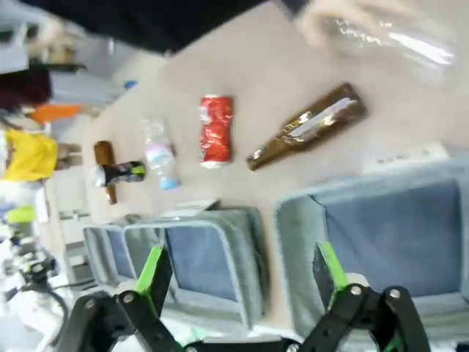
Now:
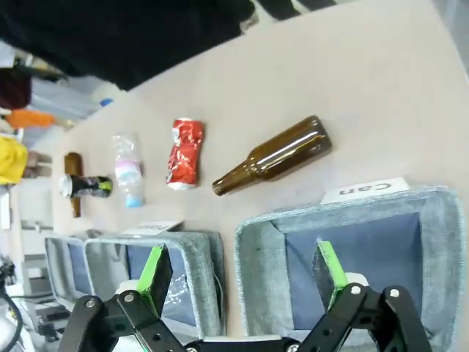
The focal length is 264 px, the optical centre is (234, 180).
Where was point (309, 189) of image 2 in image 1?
[346, 158]
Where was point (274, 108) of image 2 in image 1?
[302, 76]
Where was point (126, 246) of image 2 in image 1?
[165, 229]
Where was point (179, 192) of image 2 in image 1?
[214, 170]
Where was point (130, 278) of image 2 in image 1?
[171, 259]
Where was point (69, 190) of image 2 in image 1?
[103, 179]
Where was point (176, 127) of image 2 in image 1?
[204, 106]
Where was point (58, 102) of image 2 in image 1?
[81, 92]
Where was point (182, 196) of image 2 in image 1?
[217, 174]
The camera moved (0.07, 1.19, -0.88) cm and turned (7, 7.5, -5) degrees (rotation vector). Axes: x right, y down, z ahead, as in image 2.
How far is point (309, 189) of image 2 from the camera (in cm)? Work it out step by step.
Same point in image 1: (346, 158)
Lens distortion: too large to triangulate
Estimated depth ~ 38.2 cm
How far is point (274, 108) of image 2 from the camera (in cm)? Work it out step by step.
Same point in image 1: (302, 76)
Lens distortion: too large to triangulate
Estimated depth ~ 41.9 cm
